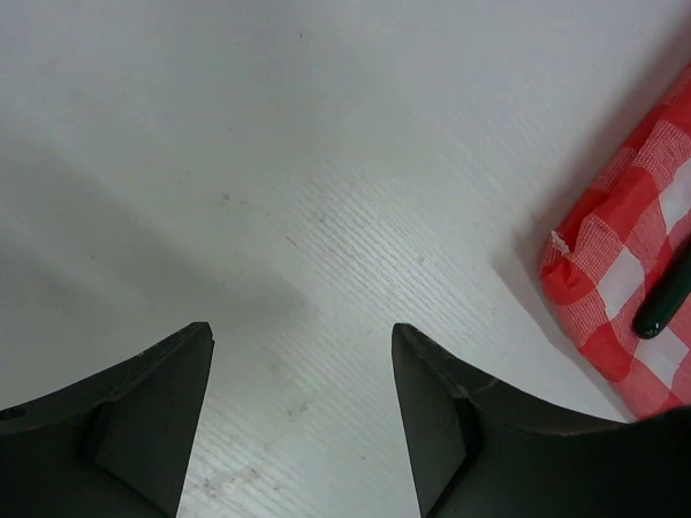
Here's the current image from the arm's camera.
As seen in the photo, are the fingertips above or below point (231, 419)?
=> above
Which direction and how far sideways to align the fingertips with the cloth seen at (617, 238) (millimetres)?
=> 137 to the right
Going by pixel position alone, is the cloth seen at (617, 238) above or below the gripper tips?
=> above
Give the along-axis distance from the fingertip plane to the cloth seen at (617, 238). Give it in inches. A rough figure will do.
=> 2
